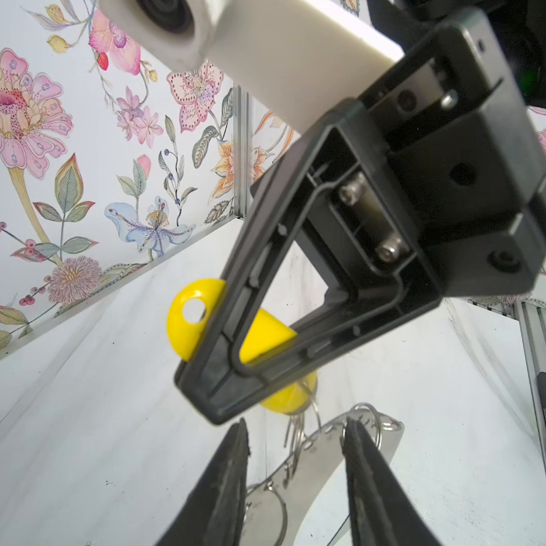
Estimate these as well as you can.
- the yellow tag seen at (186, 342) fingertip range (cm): 4
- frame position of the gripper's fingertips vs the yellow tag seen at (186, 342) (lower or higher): lower
